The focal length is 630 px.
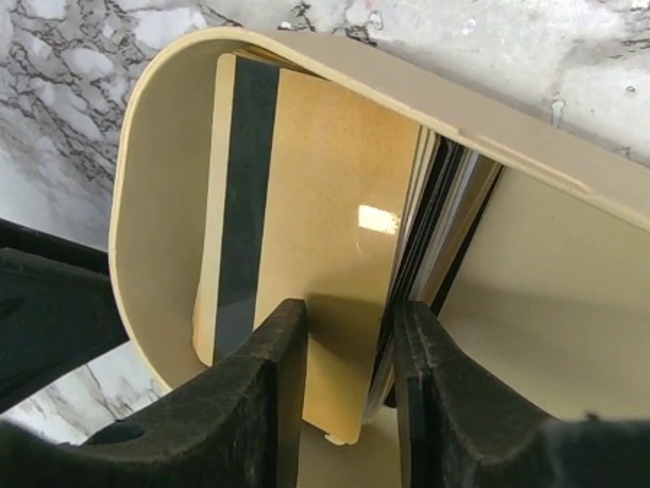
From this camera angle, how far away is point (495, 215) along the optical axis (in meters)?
0.150

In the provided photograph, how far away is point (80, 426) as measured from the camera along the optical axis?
0.297 metres

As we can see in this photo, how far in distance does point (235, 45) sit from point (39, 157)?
0.149 meters

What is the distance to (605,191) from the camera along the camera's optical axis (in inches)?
3.92

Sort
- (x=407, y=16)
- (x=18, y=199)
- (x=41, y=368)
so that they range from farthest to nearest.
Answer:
1. (x=18, y=199)
2. (x=41, y=368)
3. (x=407, y=16)

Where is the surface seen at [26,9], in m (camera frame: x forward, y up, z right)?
(0.238, 0.086, -0.109)

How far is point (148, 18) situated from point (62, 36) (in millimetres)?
46

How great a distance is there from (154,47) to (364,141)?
0.106m

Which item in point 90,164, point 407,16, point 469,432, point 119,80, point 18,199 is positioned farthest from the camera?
point 18,199

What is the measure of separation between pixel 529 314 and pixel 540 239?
0.020m

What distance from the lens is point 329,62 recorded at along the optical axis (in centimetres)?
12.6

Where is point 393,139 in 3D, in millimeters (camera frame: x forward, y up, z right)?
(128, 21, 14)

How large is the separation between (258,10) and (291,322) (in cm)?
9.8

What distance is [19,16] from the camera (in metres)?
0.242

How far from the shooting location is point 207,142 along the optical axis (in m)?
0.169

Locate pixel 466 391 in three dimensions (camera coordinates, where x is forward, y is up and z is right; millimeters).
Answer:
(88, -21, 20)

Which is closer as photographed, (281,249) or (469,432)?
(469,432)

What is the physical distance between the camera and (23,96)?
0.253 metres

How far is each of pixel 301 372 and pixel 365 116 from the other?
0.054 m

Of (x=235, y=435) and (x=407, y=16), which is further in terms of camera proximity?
(x=407, y=16)

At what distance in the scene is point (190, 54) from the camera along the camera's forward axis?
0.477 ft

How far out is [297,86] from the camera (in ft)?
0.448

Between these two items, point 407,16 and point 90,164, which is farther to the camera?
point 90,164
